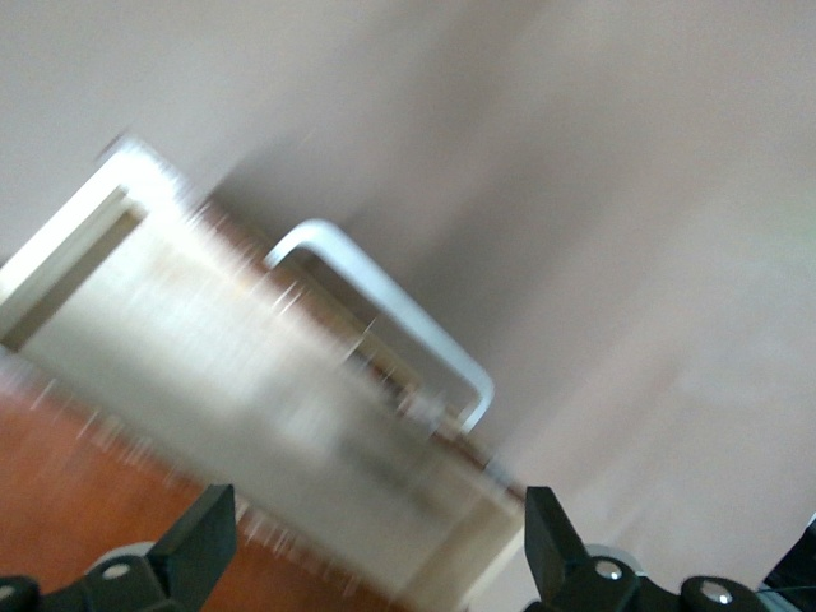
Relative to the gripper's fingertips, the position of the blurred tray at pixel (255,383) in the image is higher.
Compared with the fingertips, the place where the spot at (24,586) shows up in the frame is lower.
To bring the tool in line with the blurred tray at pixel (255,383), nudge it left.
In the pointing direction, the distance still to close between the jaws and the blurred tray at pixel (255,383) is 11.8 cm.
